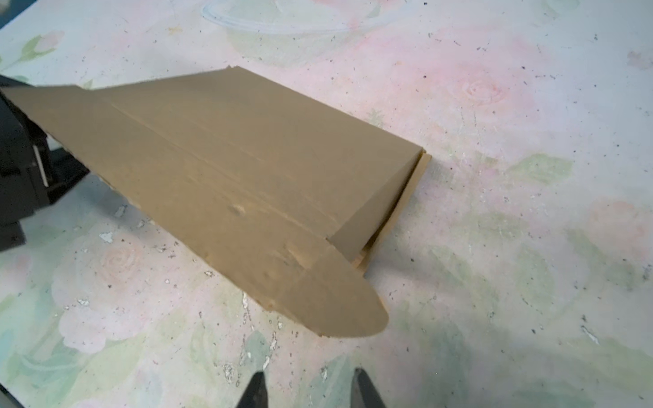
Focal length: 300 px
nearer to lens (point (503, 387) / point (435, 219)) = point (503, 387)
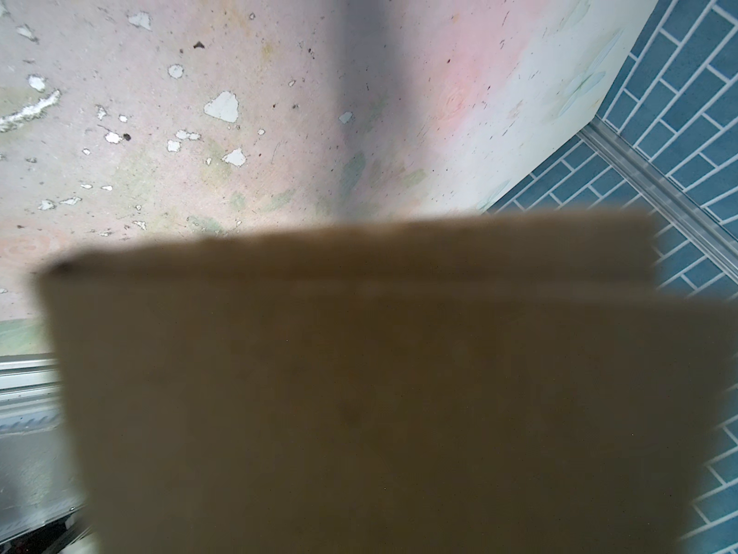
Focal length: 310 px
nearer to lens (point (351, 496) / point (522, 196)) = point (351, 496)
